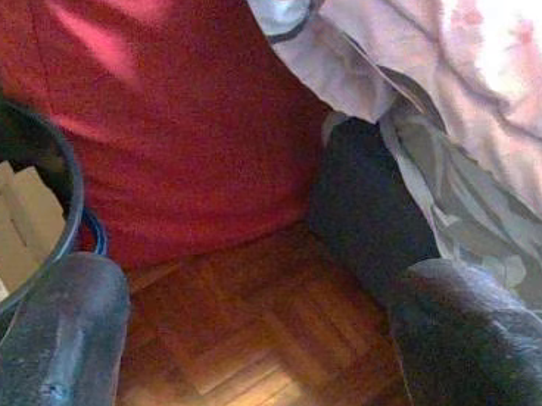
The spot at (486, 97) is at a depth of 520 mm.
Looking through the camera, the spot at (78, 405) is about 63 mm away.
Given the spot at (187, 390) and the spot at (435, 381), the farther one from the lens is the spot at (187, 390).
